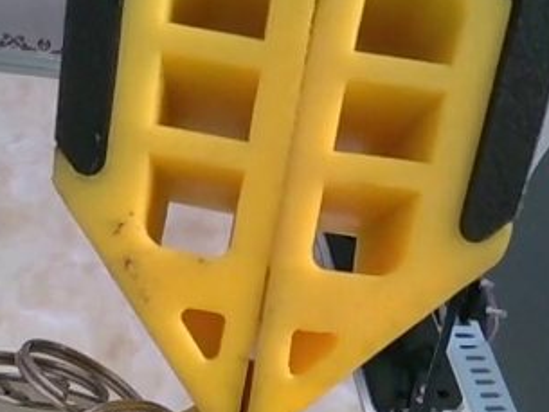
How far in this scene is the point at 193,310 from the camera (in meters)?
0.082

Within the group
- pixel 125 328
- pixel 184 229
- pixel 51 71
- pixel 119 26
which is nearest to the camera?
pixel 119 26

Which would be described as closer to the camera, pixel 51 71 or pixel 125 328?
pixel 125 328

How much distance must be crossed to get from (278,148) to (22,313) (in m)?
0.437

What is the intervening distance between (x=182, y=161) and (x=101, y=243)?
0.043 feet

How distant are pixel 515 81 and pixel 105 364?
430mm

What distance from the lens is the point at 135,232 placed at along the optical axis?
0.078m

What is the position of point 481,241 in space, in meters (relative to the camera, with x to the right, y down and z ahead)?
(0.023, 0.004, 0.079)

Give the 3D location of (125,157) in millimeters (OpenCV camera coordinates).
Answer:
(-16, -5, 77)

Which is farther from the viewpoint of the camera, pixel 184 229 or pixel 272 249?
pixel 184 229

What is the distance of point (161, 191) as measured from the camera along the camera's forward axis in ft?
0.283

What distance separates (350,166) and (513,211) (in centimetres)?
1.8

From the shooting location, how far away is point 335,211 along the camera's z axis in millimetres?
85

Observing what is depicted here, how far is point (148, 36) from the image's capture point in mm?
74

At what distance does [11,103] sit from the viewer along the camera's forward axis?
0.591 metres

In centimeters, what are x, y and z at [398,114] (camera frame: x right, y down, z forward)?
(1.4, -1.0, 8.0)

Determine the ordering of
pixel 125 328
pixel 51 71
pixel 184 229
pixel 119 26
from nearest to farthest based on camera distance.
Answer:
pixel 119 26 → pixel 125 328 → pixel 184 229 → pixel 51 71

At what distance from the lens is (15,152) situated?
55.8cm

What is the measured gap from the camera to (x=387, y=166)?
0.254 feet

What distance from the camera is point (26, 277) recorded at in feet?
1.606

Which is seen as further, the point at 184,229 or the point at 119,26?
the point at 184,229
